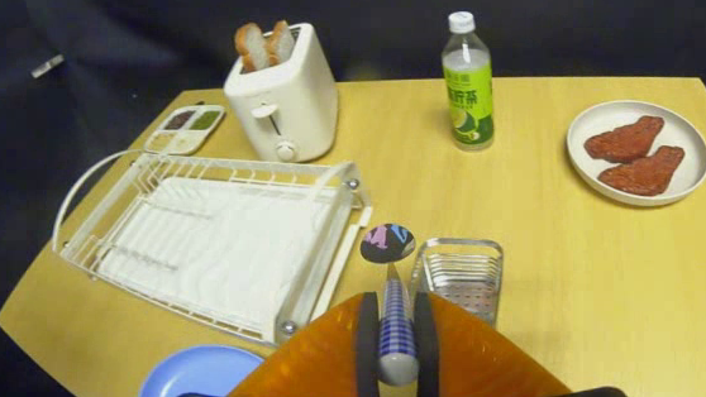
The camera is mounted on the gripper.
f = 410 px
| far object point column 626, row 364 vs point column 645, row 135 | Point column 645, row 135 |
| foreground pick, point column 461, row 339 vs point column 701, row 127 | Point column 461, row 339 |
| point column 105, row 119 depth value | 1.002 m |
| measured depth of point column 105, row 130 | 1.018 m |
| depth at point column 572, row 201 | 0.425 m |
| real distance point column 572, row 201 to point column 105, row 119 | 1.137 m |
